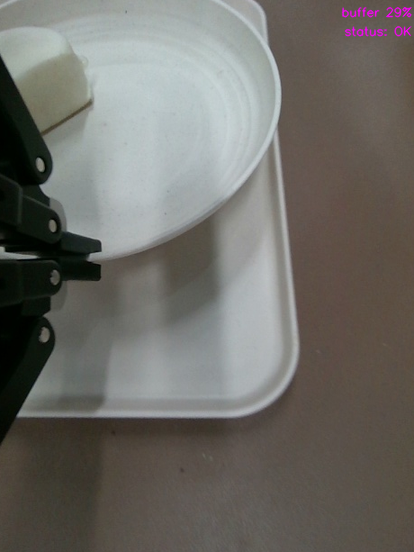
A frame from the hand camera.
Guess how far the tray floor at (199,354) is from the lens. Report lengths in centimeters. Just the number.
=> 17.2
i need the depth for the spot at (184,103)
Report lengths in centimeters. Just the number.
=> 21.4
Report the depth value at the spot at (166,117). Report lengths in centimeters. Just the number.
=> 21.3
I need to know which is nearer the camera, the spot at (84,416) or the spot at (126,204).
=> spot at (84,416)
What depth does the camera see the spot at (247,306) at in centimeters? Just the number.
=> 18.1
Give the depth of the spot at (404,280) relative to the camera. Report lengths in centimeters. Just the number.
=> 18.9
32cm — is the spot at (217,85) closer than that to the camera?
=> yes
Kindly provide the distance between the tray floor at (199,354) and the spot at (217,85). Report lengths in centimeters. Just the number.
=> 15.8
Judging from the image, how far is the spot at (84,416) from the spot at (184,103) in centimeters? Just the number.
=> 18.5
